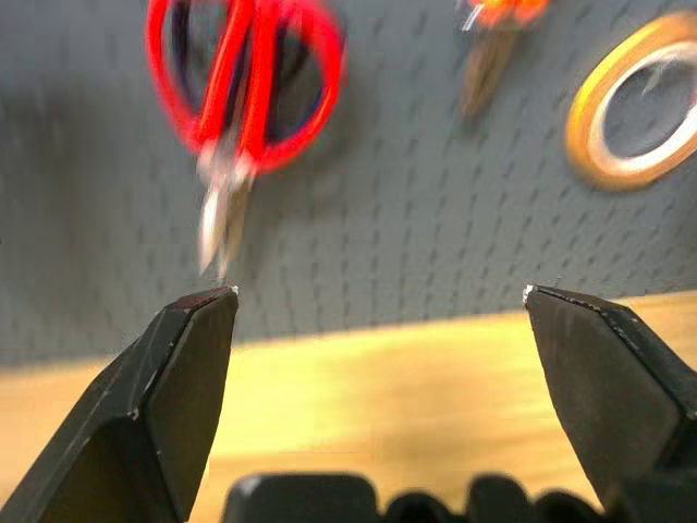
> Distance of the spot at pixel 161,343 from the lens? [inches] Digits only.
2.8
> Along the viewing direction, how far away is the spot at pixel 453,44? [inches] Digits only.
8.9
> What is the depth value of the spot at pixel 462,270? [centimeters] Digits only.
34.1
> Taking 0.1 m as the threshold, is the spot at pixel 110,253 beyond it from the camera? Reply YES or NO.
YES
